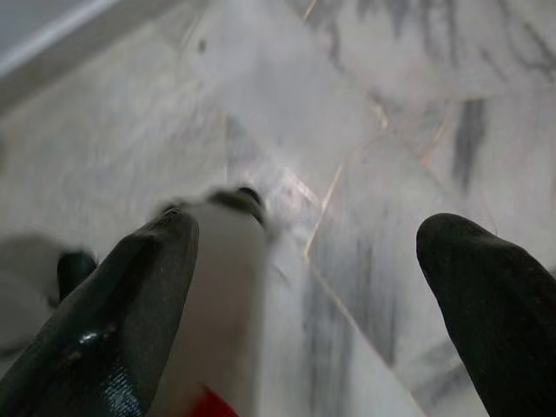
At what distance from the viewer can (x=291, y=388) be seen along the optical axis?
62.2cm

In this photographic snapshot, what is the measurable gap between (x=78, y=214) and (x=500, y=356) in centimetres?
66.3

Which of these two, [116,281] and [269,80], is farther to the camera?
[269,80]

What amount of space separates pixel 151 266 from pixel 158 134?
1.912 ft

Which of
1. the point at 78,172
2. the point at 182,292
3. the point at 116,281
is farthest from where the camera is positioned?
the point at 78,172

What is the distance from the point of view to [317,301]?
0.62m

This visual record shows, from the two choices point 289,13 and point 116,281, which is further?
point 289,13

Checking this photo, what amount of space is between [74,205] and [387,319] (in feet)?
1.91

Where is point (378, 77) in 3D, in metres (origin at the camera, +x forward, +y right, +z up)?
(0.615, 0.174, 0.220)

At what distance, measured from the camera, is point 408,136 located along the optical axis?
0.62 m

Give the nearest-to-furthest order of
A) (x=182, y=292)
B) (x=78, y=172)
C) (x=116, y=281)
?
(x=116, y=281) → (x=182, y=292) → (x=78, y=172)

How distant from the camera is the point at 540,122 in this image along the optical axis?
2.065ft

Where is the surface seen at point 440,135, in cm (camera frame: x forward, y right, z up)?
(62.0, 28.6, 12.0)

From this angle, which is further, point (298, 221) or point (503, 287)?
point (298, 221)

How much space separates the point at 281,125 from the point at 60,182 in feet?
1.29

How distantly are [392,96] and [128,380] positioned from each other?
0.64 metres

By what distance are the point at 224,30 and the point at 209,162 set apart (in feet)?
0.75

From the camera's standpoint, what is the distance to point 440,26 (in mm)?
622

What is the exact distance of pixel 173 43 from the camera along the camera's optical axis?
0.61 meters

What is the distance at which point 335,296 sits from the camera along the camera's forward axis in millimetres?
617

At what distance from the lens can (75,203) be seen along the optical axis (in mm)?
605

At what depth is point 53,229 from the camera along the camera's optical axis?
60.5 centimetres

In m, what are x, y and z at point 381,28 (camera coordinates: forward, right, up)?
(0.616, 0.181, 0.307)
